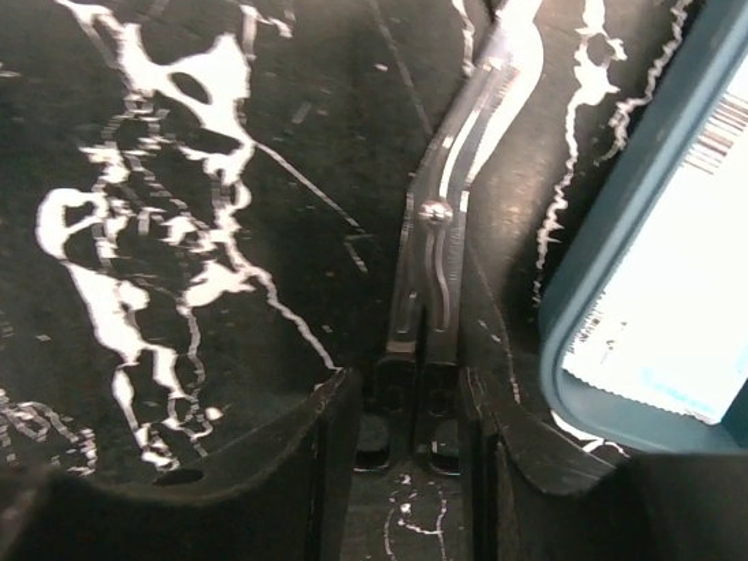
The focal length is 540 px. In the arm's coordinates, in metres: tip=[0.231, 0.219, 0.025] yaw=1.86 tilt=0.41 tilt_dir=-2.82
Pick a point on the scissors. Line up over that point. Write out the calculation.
Scissors: at (416, 370)
Going straight down, the gripper lands at: (409, 364)
Offset right in the image ≈ 0.002 m
Offset up in the image ≈ -0.003 m
Image right, in the arm's axes = (cos(yaw), sin(yaw)) = (cos(1.86), sin(1.86)) = (-0.285, 0.958)
Image up, in the arm's axes = (-sin(yaw), cos(yaw)) = (-0.958, -0.285)
Move = offset right × image right + offset up × image up = 0.002 × (-0.285, 0.958) + (-0.003) × (-0.958, -0.285) = (0.002, 0.003) m
Target = tip + move = (0.231, 0.219) + (0.002, 0.003) = (0.233, 0.222) m
Length of the move = √(0.002² + 0.003²) = 0.004 m
Lined up to begin with (within 0.02 m)? 0.004 < 0.02, so yes
